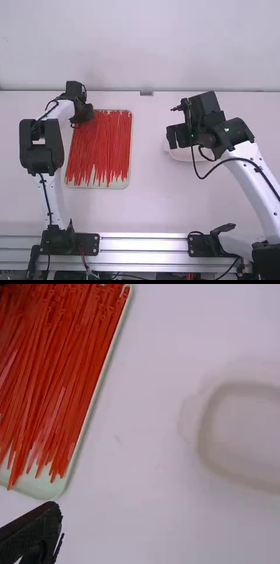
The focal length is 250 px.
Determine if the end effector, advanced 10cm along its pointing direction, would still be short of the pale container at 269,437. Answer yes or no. yes
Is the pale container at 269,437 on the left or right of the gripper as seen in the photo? right
